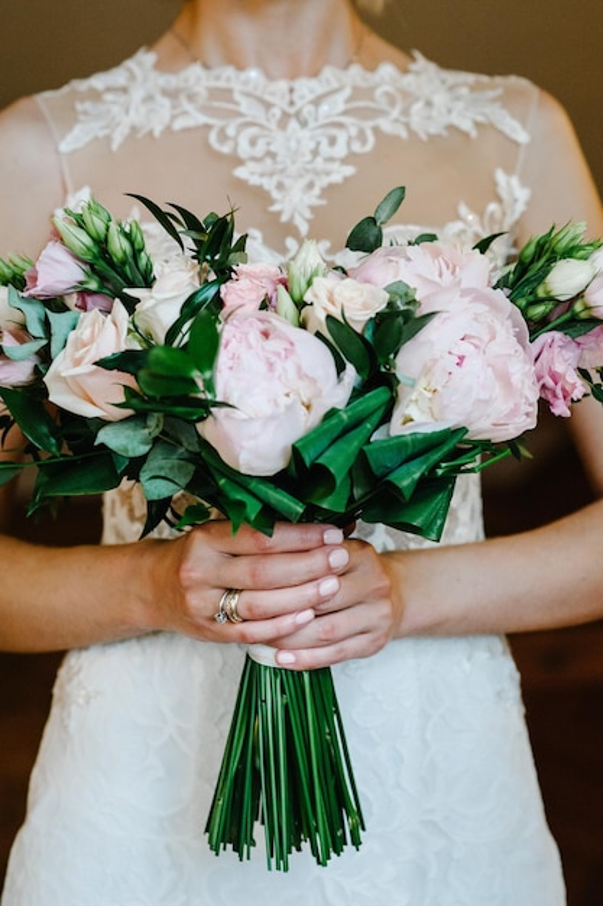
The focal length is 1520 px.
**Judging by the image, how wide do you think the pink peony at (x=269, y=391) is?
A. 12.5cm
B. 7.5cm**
B.

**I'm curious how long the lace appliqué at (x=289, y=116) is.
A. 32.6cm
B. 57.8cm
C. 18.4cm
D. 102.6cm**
A.

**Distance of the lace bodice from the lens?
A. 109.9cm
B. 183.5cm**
A.

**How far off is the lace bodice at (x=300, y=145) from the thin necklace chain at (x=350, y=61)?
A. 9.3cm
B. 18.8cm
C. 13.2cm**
A.

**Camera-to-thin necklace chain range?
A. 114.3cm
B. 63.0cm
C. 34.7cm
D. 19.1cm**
A.

